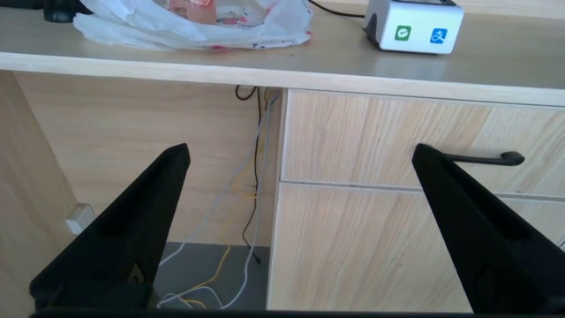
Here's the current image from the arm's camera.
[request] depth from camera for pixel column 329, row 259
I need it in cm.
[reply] The depth is 49.5 centimeters.
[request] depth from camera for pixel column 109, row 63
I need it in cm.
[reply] The depth is 31.4 centimeters.
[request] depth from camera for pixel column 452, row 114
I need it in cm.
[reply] The depth is 32.6 centimeters.
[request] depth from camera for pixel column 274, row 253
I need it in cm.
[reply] The depth is 49.9 centimeters.
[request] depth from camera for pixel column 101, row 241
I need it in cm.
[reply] The depth is 7.5 centimeters.
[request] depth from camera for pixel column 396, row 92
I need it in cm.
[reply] The depth is 31.4 centimeters.
